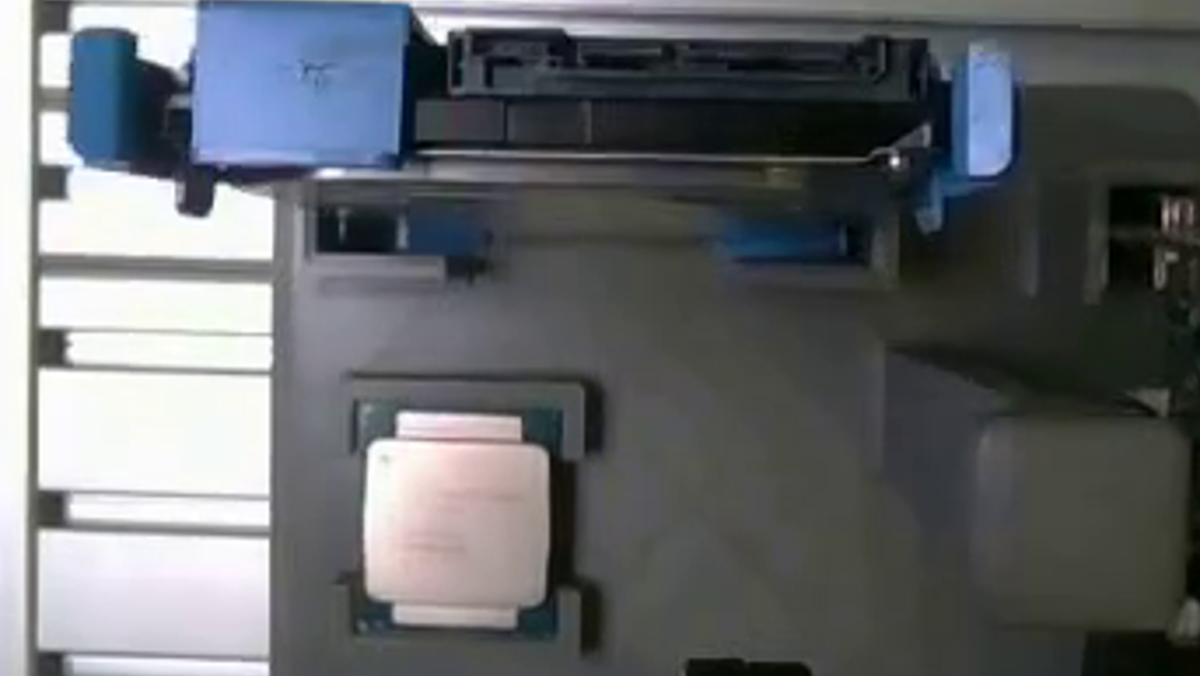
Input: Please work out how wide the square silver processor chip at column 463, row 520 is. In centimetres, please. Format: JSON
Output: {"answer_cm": 4.3}
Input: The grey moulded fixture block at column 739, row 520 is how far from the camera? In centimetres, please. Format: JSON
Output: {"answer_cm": 32.5}
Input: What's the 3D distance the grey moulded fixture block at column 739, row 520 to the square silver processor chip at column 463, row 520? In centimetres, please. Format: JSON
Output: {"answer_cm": 6.5}
